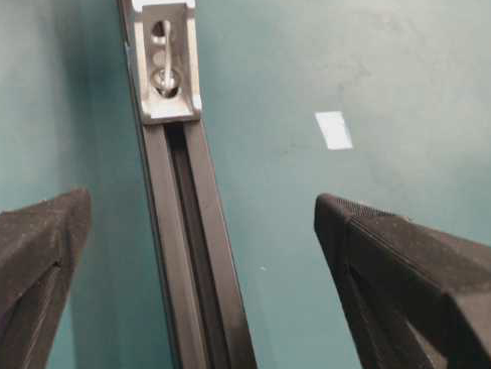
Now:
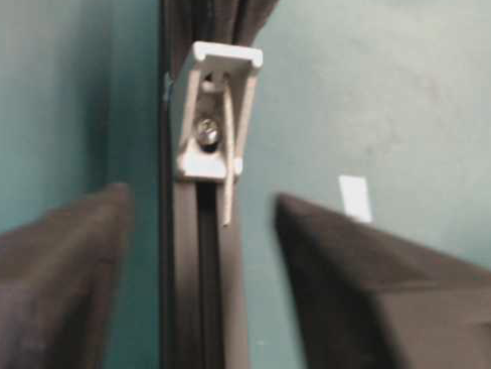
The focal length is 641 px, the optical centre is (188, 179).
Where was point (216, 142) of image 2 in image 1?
[176, 87]
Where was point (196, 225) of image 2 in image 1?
[169, 160]
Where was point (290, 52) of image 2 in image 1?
[250, 18]
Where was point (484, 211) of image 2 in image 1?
[465, 120]
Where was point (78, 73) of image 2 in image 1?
[58, 70]
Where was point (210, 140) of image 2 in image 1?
[170, 85]
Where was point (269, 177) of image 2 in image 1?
[247, 127]
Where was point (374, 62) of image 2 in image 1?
[333, 10]
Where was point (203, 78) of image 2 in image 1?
[149, 29]
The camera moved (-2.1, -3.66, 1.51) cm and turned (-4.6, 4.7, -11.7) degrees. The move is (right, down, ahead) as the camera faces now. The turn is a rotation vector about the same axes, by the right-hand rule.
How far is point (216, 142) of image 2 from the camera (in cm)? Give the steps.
Match in image 1: (176, 87)
Lens distortion: small
Corrected for the turn = (176, 87) rotated by (4.6, -4.7, 11.7) degrees = (148, 28)
Disparity in y = 28 − 142 = -114 px
Pixels from centre = 28 − 179 = -151 px
Depth = (focal length × move down − pixels from centre × move ahead) ÷ disparity = (641 × (-3.66) − (-151) × 1.51) ÷ (-114) = (-2346.06 − (-228.01)) ÷ (-114) = -2118.05 ÷ (-114) = 18.6 cm
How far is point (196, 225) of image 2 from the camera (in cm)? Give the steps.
Match in image 1: (169, 160)
Lens distortion: small
Corrected for the turn = (169, 160) rotated by (4.6, -4.7, 11.7) degrees = (126, 99)
Disparity in y = 99 − 225 = -126 px
Pixels from centre = 99 − 179 = -80 px
Depth = (focal length × move down − pixels from centre × move ahead) ÷ disparity = (641 × (-3.66) − (-80) × 1.51) ÷ (-126) = (-2346.06 − (-120.8)) ÷ (-126) = -2225.26 ÷ (-126) = 17.7 cm
